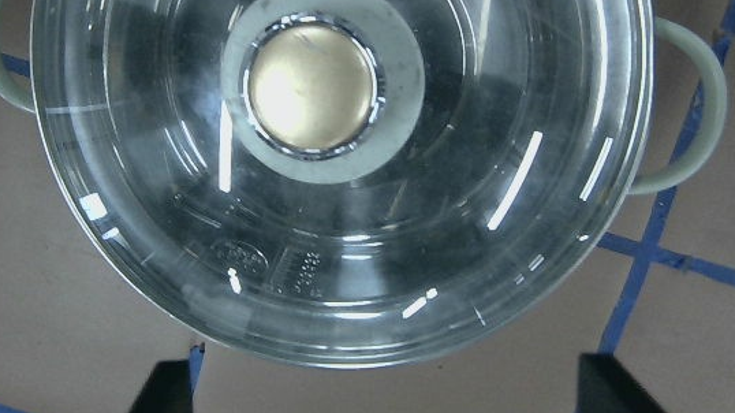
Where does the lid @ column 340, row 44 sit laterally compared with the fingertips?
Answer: 1 cm to the left
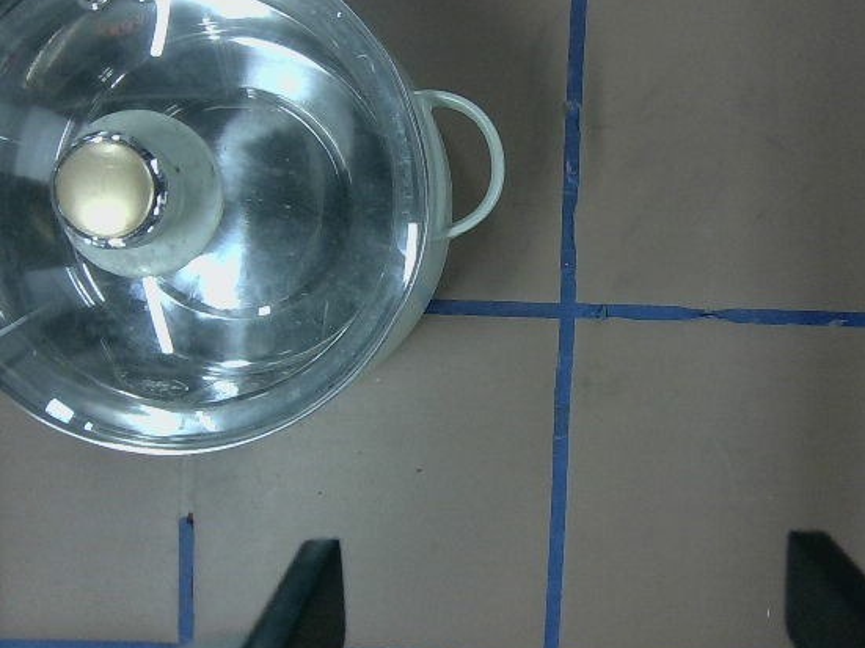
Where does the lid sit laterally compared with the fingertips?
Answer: 14 cm to the left
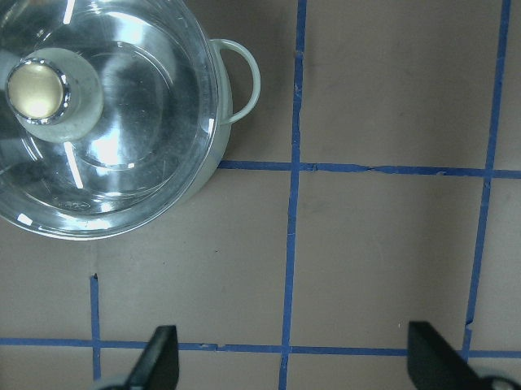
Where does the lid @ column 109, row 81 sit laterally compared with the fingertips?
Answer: 17 cm to the left
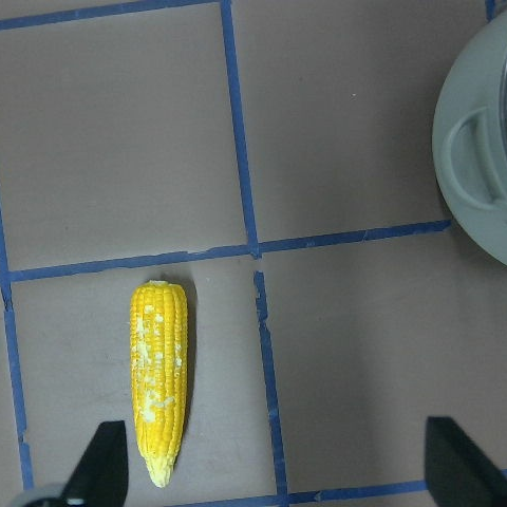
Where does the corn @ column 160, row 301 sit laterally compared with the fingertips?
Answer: 8 cm to the left
